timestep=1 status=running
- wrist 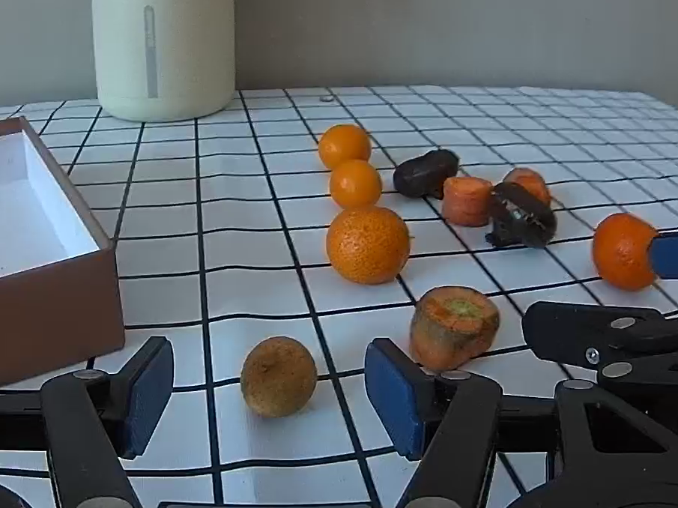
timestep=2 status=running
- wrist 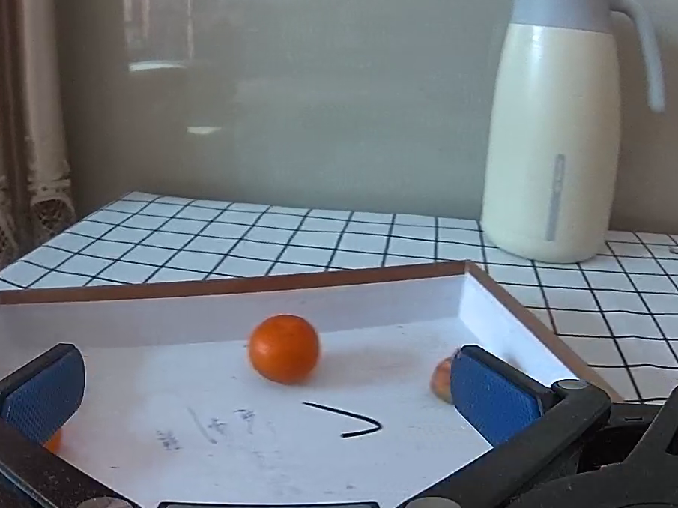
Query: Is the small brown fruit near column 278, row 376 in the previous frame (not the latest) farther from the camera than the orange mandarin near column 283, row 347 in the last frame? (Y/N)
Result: N
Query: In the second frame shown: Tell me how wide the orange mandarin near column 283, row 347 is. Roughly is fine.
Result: Around 43mm
